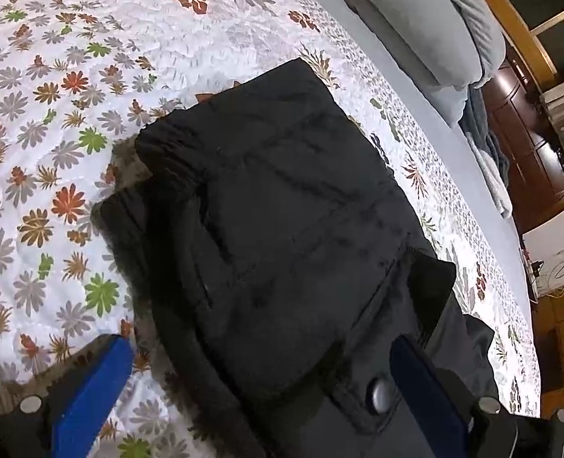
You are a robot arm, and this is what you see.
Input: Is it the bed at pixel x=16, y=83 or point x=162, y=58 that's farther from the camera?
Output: point x=162, y=58
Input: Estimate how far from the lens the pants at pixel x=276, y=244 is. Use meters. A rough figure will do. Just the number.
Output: 0.11
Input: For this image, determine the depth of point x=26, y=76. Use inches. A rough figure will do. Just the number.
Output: 4
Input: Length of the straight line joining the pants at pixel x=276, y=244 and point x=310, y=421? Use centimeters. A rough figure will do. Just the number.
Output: 7
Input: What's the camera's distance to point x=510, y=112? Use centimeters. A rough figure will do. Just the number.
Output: 139
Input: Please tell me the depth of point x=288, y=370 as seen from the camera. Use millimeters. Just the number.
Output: 101
